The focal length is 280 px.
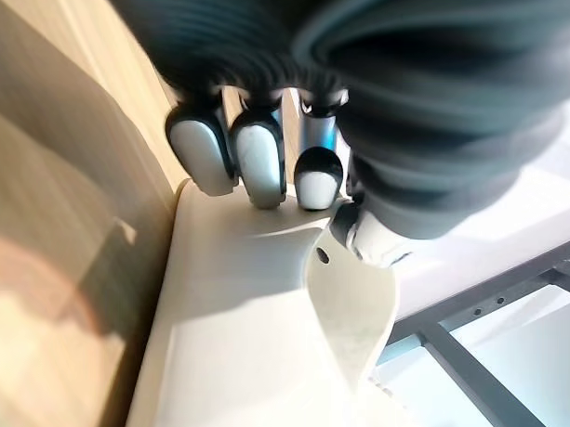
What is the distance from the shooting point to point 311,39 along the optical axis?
5.6 centimetres

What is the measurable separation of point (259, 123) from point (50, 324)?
63 millimetres

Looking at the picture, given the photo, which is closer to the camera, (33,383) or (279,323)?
(33,383)

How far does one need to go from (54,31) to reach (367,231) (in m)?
0.081

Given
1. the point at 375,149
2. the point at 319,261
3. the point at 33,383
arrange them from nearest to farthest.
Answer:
the point at 33,383 < the point at 375,149 < the point at 319,261

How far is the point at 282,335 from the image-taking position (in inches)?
2.76

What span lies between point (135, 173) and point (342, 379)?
0.259ft

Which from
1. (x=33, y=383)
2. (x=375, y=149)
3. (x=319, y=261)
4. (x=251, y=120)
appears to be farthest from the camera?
(x=319, y=261)

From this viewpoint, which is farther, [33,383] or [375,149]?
[375,149]

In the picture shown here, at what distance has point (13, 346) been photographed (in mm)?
33

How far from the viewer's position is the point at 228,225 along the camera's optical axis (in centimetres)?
10.4

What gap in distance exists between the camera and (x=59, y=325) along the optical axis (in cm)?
4.1

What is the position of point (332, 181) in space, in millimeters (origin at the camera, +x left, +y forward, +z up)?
(-15, 89, 10)

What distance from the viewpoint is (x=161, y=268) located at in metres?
0.090

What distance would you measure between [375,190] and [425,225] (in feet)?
0.046

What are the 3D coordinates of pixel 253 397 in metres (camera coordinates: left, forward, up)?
(0.007, 0.062, -0.042)

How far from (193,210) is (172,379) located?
65 millimetres

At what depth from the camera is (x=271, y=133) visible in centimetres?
8.2

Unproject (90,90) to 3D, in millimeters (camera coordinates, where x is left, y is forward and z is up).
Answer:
(44, 65, 28)

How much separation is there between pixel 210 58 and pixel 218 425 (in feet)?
0.263

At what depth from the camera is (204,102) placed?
75mm

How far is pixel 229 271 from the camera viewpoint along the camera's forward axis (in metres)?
0.087
